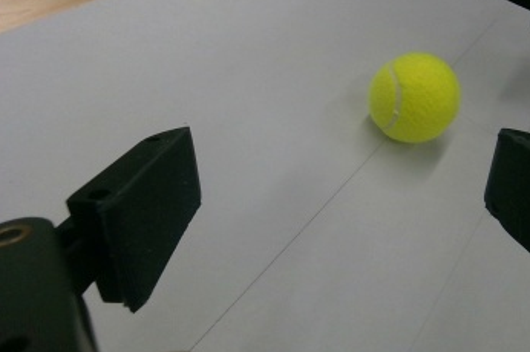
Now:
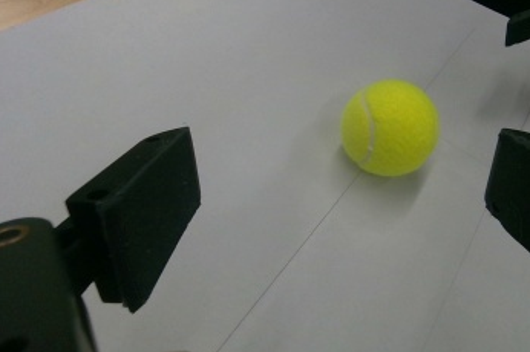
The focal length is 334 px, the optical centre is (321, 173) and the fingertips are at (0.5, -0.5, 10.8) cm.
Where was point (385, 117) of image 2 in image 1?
[411, 83]
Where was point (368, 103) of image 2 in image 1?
[395, 71]
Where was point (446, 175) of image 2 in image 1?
[466, 147]
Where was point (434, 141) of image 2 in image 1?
[455, 108]
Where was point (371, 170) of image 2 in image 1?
[395, 136]
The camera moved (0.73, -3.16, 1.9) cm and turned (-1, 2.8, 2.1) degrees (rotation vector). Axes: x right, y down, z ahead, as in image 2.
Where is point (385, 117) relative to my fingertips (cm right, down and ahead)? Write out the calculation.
Same point in image 1: (411, 83)
Lens distortion: small
Without the rotation = (411, 83) rotated by (1, -2.8, -2.1) degrees = (391, 75)
Shift in y = 75 − 117 = -42 px
Pixels from centre = 75 − 173 = -98 px
Depth = (focal length × move down − pixels from centre × move ahead) ÷ shift = (334 × (-3.16) − (-98) × 1.9) ÷ (-42) = (-1055.44 − (-186.2)) ÷ (-42) = -869.24 ÷ (-42) = 20.7 cm
Right of the camera = (x − centre x) × depth ÷ focal length = (385 − 321) × 20.7 ÷ 334 = 4.0 cm
Down from the camera = (y − centre y) × depth ÷ focal length = (117 − 173) × 20.7 ÷ 334 = -3.5 cm
From the fingertips = (right, down, depth) − fingertips = (4.0, -3.5, 20.7) − (0.5, -0.5, 10.8) = (3.5, -3.0, 9.9) cm
Between the fingers? no
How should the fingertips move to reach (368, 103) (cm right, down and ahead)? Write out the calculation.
Same point in image 1: (395, 71)
Lens distortion: small
Without the rotation = (395, 71) rotated by (1, -2.8, -2.1) degrees = (375, 63)
Shift in y = 63 − 103 = -40 px
Pixels from centre = 63 − 173 = -110 px
Depth = (focal length × move down − pixels from centre × move ahead) ÷ shift = (334 × (-3.16) − (-110) × 1.9) ÷ (-40) = (-1055.44 − (-209)) ÷ (-40) = -846.44 ÷ (-40) = 21.2 cm
Right of the camera = (x − centre x) × depth ÷ focal length = (368 − 321) × 21.2 ÷ 334 = 3.0 cm
Down from the camera = (y − centre y) × depth ÷ focal length = (103 − 173) × 21.2 ÷ 334 = -4.4 cm
From the fingertips = (right, down, depth) − fingertips = (3.0, -4.4, 21.2) − (0.5, -0.5, 10.8) = (2.5, -3.9, 10.4) cm
Between the fingers? no
